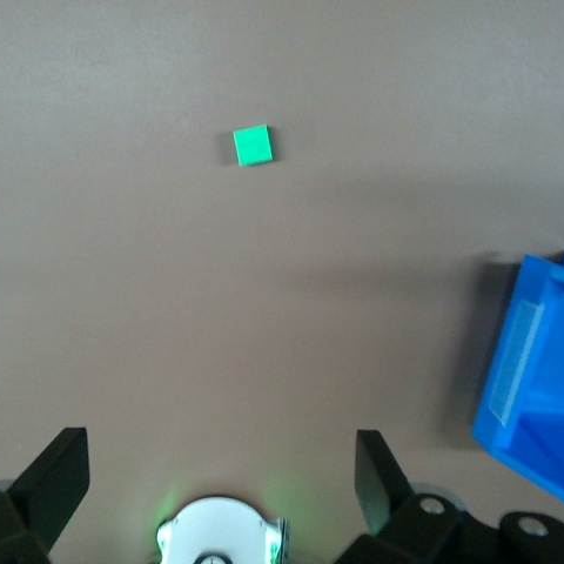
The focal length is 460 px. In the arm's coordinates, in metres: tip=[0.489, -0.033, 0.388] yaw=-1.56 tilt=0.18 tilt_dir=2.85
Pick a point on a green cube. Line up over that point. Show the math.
Green cube: pixel (252, 141)
Where the gripper would land: (260, 256)
Offset right in the image ≈ -0.006 m
Offset up in the image ≈ 0.127 m
Image right, in the arm's axes = (cos(yaw), sin(yaw)) = (cos(-1.56), sin(-1.56)) = (0.011, -1.000)
Image up, in the arm's axes = (-sin(yaw), cos(yaw)) = (1.000, 0.011)
Move = offset right × image right + offset up × image up = -0.006 × (0.011, -1.000) + 0.127 × (1.000, 0.011) = (0.127, 0.007) m
Target = tip + move = (0.489, -0.033) + (0.127, 0.007) = (0.616, -0.026) m
Length of the move = √(0.127² + 0.007²) = 0.127 m
Lined up before the move (within 0.02 m)? 0.127 ≥ 0.02, so no
